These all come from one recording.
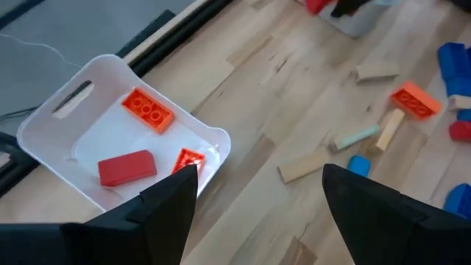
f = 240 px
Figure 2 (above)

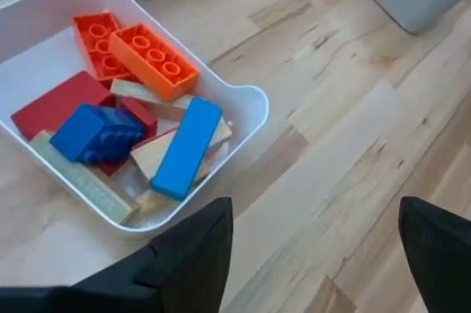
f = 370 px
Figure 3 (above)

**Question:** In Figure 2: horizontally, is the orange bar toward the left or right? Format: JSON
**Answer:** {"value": "right"}

